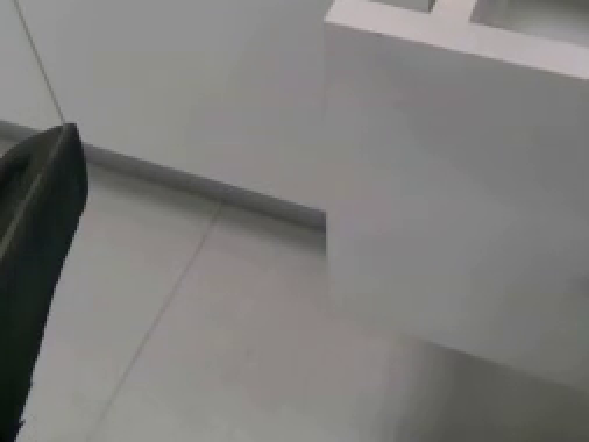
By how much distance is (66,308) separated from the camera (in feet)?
2.946

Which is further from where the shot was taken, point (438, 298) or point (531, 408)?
point (531, 408)

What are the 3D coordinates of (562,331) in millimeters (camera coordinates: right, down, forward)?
(138, 57, 393)

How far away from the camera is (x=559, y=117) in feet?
0.928

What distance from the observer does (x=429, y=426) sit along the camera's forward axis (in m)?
0.798

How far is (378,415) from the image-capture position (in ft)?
2.651

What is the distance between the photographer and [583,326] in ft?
1.261

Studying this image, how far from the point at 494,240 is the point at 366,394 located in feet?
1.629

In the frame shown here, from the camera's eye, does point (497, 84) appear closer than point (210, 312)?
Yes

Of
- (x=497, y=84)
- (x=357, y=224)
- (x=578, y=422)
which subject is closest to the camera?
(x=497, y=84)

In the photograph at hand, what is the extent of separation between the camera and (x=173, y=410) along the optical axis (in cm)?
82.3

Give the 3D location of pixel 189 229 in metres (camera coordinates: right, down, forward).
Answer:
(-0.130, 0.009, 0.945)

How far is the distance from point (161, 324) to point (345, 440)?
246 millimetres

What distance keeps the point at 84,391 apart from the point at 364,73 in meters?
0.647

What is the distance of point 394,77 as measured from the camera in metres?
0.297

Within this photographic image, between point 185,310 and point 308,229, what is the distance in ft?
0.580

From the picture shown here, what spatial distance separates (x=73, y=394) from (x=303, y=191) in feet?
1.097

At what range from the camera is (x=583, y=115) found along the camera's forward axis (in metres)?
0.279

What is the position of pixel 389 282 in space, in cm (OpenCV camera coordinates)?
(5.1, 3.3, 41.3)

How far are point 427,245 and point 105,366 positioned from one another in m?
0.573

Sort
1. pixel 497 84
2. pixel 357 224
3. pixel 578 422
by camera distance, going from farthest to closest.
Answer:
pixel 578 422
pixel 357 224
pixel 497 84

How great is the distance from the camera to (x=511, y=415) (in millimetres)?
799
